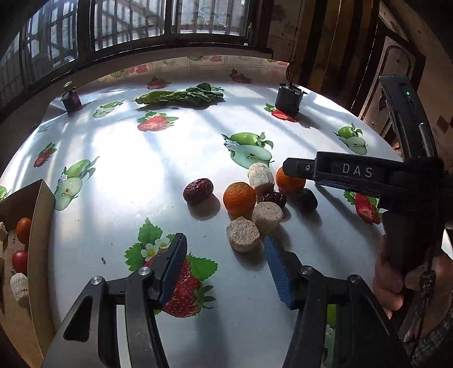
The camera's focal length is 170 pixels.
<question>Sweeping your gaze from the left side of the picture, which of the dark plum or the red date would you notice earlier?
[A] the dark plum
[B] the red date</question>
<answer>[B]</answer>
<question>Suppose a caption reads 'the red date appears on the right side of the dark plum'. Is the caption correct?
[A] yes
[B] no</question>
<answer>[B]</answer>
